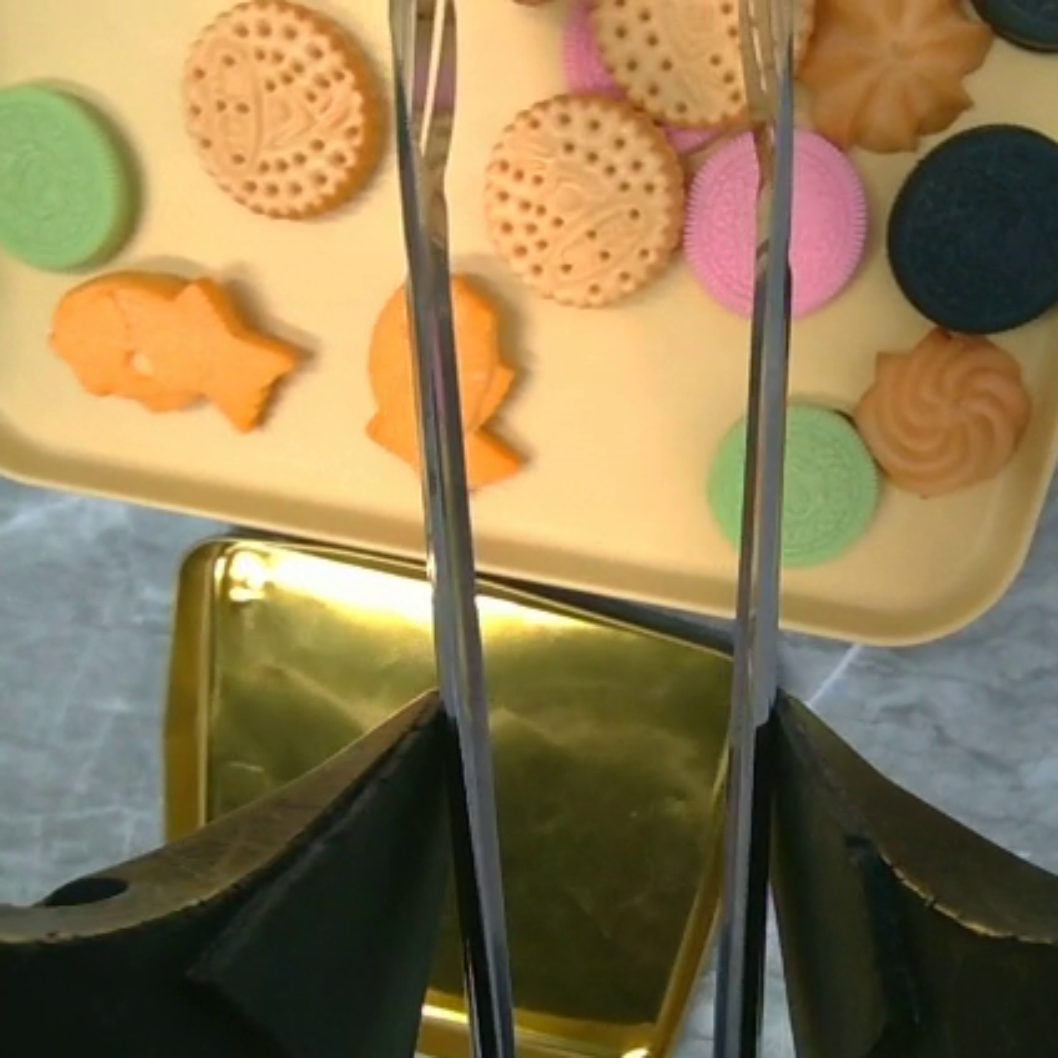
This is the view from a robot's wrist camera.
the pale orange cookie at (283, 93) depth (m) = 0.233
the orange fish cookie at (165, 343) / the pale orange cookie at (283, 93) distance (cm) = 7.0
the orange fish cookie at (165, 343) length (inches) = 2.4
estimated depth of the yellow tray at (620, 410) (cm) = 26.1
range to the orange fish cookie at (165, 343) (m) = 0.254
